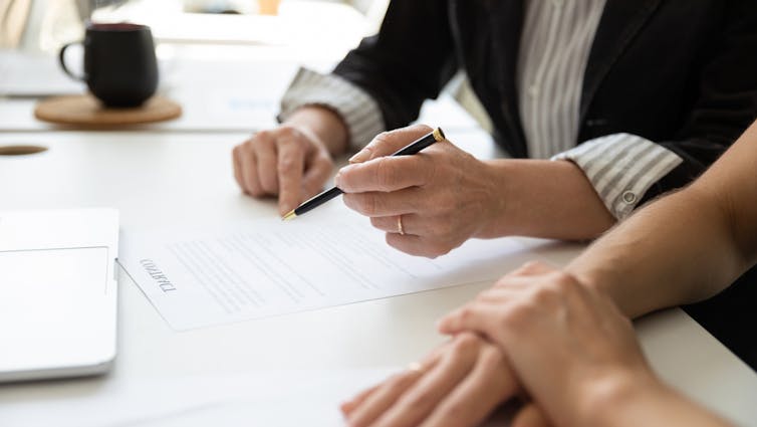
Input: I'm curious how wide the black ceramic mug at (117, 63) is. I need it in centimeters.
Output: Maybe 8.4 cm.
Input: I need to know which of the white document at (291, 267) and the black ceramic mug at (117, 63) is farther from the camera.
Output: The black ceramic mug lies farther out.
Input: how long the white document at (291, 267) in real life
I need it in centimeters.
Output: Estimated 27.2 cm.
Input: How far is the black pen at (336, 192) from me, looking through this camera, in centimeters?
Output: The camera is 82.1 cm from the black pen at (336, 192).
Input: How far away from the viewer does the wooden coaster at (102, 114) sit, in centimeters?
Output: It's roughly 117.3 cm from the lens.
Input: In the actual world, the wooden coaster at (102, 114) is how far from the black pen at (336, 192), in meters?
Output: That's roughly 0.438 m.
